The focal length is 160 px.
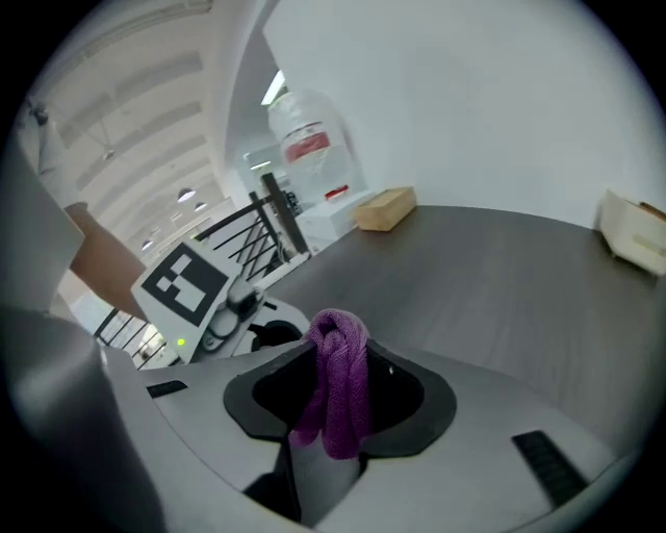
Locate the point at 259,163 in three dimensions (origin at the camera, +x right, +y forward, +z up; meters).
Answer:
(-2.040, 3.374, 2.532)

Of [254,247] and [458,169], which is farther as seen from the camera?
[254,247]

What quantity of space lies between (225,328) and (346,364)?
10.2cm

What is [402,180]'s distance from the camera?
54.1cm

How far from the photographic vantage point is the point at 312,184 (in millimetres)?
559

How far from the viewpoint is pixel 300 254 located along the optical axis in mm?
2086

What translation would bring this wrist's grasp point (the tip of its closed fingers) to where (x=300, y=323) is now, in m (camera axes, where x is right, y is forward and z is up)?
(-0.038, 0.063, -0.016)

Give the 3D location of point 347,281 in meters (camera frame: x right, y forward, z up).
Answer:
(0.017, 0.335, -0.041)

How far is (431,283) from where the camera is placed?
24.9 cm

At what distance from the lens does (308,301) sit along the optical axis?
32.3 centimetres

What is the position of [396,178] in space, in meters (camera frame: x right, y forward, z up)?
(0.225, 0.551, 0.330)

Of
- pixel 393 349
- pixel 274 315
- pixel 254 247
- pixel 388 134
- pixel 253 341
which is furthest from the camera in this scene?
pixel 254 247

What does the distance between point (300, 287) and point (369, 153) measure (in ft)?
1.916

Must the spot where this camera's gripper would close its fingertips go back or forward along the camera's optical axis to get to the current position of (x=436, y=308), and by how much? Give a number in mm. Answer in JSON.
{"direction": "forward", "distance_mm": 101}

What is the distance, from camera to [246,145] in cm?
275.2

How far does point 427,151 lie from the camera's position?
41.4cm

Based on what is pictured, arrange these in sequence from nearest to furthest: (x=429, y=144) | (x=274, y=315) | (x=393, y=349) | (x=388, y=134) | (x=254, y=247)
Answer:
(x=393, y=349), (x=274, y=315), (x=429, y=144), (x=388, y=134), (x=254, y=247)

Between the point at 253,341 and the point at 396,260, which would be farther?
the point at 396,260

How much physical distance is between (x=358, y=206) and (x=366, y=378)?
489mm

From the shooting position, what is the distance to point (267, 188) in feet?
5.377

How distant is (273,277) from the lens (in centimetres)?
185.9

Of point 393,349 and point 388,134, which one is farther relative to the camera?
point 388,134

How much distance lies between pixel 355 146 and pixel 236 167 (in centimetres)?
380.0

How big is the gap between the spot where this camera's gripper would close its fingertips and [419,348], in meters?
0.138

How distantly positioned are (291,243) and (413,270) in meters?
1.902

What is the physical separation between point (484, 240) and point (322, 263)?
41.1 cm

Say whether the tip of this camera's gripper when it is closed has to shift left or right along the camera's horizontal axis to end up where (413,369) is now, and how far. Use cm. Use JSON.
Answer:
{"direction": "right", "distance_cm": 4.2}
